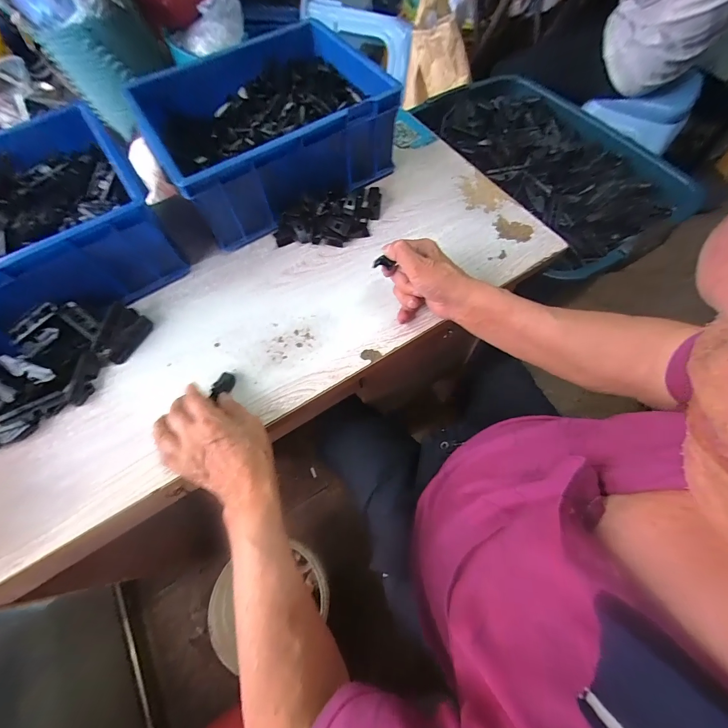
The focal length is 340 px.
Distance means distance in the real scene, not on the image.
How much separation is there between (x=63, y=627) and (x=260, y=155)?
1293 mm

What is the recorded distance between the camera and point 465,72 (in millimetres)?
1316

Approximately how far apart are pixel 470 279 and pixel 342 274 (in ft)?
0.647

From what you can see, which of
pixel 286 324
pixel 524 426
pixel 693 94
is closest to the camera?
pixel 524 426

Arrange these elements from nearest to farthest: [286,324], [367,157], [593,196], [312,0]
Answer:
[286,324] < [367,157] < [593,196] < [312,0]

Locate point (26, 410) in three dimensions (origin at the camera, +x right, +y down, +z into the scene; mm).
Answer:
(-404, 56, 402)

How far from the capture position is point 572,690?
14.7 centimetres

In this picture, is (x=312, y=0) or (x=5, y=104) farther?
(x=312, y=0)

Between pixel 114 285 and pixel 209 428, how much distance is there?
0.905 feet

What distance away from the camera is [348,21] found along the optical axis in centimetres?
157.2

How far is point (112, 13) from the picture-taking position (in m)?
1.113

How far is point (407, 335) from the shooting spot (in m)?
0.451

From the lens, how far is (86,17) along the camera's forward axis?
43.24 inches

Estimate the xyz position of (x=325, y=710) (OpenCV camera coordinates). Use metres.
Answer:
(-0.029, 0.261, 0.253)

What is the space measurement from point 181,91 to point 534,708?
0.808m

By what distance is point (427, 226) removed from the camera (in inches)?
20.66

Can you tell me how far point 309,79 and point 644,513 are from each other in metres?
0.715

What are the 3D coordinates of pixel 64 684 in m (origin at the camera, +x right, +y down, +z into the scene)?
(-0.778, 0.834, 0.873)

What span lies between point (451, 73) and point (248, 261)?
1.343 meters

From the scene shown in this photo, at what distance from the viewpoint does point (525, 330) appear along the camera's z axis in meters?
0.372

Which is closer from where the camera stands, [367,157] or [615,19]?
[367,157]

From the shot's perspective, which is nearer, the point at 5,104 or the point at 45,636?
the point at 45,636

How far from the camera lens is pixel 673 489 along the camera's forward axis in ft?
0.616
